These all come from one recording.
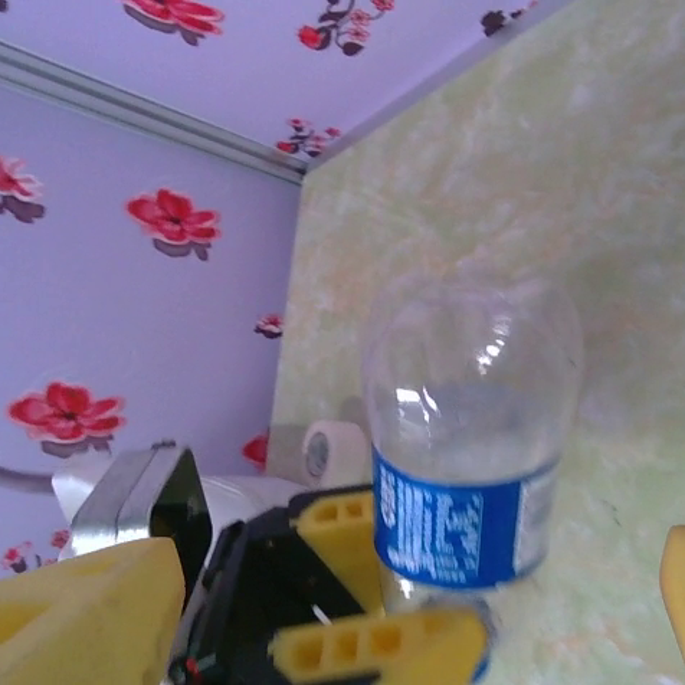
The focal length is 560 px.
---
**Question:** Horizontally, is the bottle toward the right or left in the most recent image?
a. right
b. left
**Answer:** a.

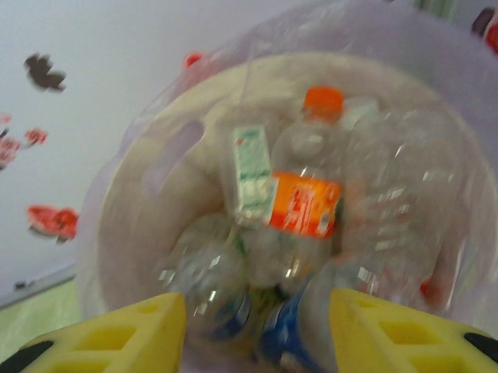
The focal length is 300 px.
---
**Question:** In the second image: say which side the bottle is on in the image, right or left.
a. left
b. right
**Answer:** b.

